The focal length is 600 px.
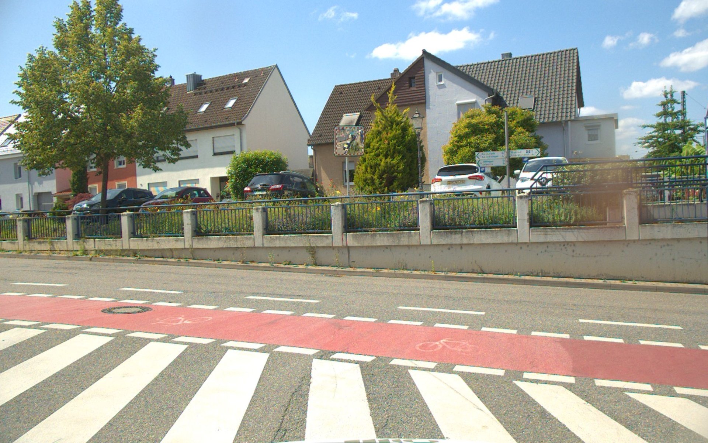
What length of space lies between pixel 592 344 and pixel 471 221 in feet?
27.6

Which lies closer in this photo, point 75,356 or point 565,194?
point 75,356

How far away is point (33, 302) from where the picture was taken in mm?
10051

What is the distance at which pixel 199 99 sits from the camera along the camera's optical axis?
49.6 meters

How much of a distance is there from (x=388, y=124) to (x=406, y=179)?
3.39m

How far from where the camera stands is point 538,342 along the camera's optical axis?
7635mm

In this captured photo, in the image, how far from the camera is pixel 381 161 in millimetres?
32208

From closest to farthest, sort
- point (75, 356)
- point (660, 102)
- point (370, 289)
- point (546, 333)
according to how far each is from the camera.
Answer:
point (75, 356), point (546, 333), point (370, 289), point (660, 102)

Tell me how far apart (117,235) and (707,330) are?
58.8 feet

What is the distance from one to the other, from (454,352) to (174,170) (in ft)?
145

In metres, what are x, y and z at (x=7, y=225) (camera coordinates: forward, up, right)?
(25.20, -0.30, -14.89)

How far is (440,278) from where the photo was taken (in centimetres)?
1542

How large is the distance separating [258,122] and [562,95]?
2229 centimetres

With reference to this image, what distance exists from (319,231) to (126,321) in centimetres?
935

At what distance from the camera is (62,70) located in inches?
897

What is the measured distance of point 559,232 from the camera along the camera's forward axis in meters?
15.0

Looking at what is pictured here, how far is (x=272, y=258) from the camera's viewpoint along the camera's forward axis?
57.7 ft

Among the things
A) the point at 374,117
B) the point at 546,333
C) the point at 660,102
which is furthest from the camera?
the point at 660,102

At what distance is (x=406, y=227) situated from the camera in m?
16.6

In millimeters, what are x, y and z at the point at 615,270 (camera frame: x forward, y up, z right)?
(14756, -1235, 6350)

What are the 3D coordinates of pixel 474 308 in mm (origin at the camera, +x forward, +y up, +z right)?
(10292, -1495, 1980)

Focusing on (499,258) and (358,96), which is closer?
(499,258)

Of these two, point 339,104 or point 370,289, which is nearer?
point 370,289
